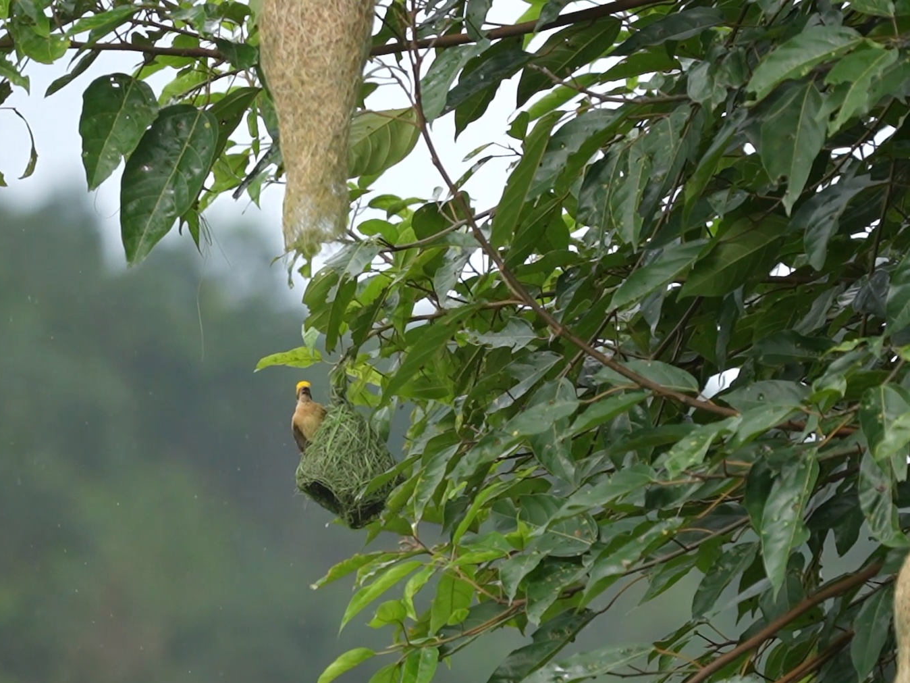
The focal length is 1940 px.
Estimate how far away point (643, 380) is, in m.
2.595
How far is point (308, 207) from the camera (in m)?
2.684
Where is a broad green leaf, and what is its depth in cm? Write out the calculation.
Position in the image: (164, 176)
Edge pixels: (127, 263), (195, 108)
Size in pixels = sqrt((195 - 127)^2 + (263 - 108)^2) = 169 px
Physical size: about 23.0 cm
Depth = focal length * physical size / size in pixels = 1940 * 23.0 / 169 = 264.0 cm
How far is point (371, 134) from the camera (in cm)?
331.2
